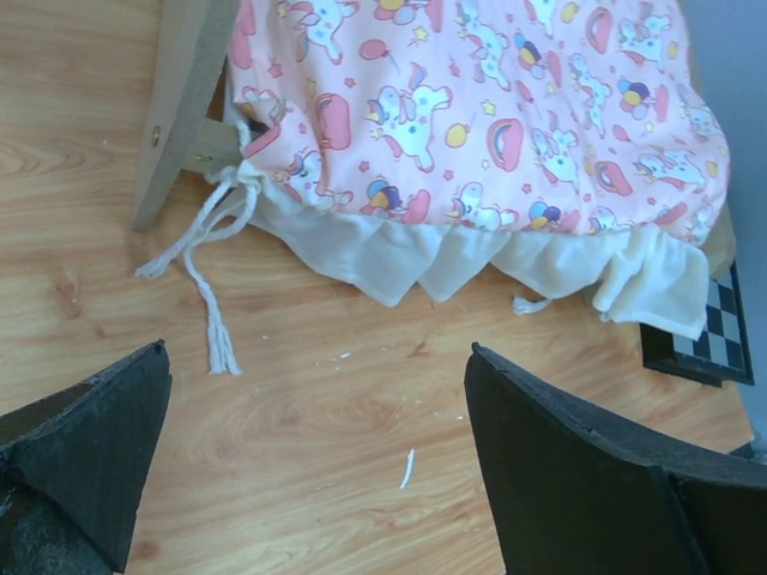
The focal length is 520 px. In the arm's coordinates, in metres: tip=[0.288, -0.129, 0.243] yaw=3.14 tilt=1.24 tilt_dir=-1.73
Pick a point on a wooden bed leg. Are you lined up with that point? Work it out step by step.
Wooden bed leg: pixel (205, 30)
Spot straight below the gripper: (169, 412)
Offset right in the image ≈ -0.035 m (measured in the arm's xy plane; from this camera angle, the point appears right of the landing spot)
Offset up in the image ≈ 0.133 m
Image right, in the arm's axes = (cos(yaw), sin(yaw)) = (cos(3.14), sin(3.14)) = (-1.000, 0.002)
Image up, in the arm's axes = (-sin(yaw), cos(yaw)) = (-0.002, -1.000)
Move = offset right · image right + offset up · image up = -0.035 · (-1.000, 0.002) + 0.133 · (-0.002, -1.000) = (0.035, -0.133) m
Target = tip + move = (0.288, -0.129) + (0.035, -0.133) = (0.323, -0.262) m
Length of the move = √(0.035² + (-0.133)²) = 0.138 m
Lined up (within 0.02 m)? 0.138 ≥ 0.02, so no
